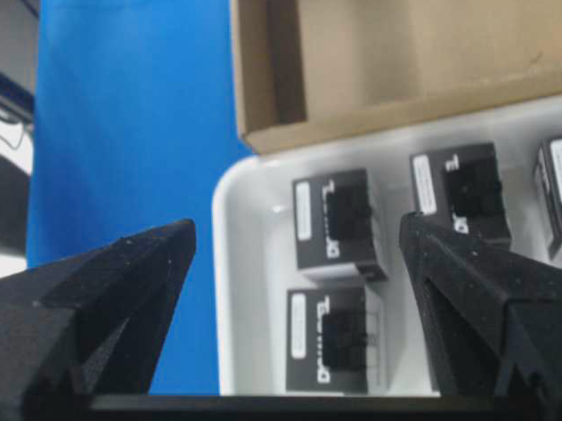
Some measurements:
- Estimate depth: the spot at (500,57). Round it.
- About 16 inches
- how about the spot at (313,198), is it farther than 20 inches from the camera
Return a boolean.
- False
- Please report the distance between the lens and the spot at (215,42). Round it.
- About 18 inches
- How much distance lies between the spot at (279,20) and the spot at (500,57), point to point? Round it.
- About 7 inches
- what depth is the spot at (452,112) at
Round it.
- About 14 inches
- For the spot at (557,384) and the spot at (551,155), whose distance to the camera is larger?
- The spot at (551,155)
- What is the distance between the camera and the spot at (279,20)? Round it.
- About 18 inches
